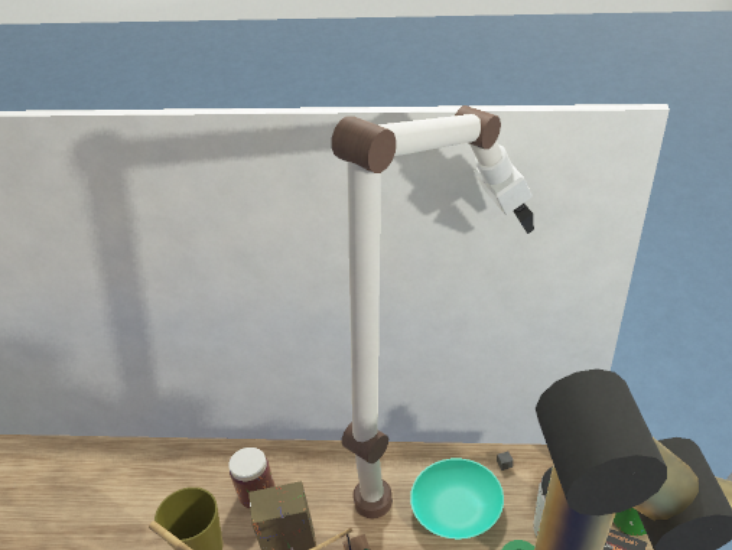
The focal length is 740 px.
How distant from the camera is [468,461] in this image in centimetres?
137.3

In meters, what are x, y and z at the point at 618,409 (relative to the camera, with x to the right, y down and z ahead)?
(0.225, 0.119, 0.643)

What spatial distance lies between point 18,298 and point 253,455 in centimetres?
79.2

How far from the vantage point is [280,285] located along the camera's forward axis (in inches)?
65.76

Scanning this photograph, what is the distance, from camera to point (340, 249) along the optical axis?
1586 millimetres

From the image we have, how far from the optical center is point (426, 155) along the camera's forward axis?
1.418 meters

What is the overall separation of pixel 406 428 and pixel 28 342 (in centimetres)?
97.4

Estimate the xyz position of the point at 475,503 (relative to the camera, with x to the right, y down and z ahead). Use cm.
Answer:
(20.2, 42.1, 133.5)

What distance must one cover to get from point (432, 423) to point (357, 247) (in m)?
1.062

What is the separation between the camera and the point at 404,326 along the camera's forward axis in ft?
5.640

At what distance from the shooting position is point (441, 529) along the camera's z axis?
129.4 cm

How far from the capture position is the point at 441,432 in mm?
1966

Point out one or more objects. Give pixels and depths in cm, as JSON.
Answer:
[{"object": "bowl", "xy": [456, 498], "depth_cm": 134.6}, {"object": "cup", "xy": [192, 520], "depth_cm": 116.1}]

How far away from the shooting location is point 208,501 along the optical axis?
3.703 feet
